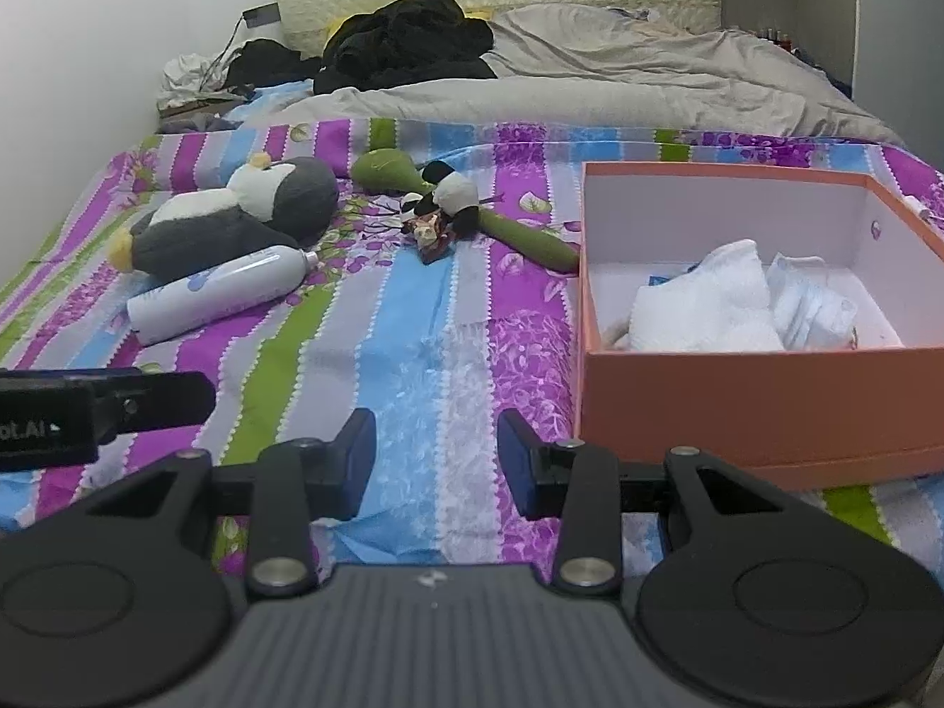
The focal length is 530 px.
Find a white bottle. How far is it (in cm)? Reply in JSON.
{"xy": [222, 293], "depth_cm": 56.6}
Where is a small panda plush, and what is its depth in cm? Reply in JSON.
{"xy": [452, 198], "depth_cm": 62.6}
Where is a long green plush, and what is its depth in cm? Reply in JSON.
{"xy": [498, 226], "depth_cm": 62.3}
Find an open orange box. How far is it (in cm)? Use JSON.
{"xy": [781, 396], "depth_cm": 24.1}
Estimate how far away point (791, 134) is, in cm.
74.3
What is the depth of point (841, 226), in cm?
45.0
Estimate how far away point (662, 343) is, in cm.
35.7
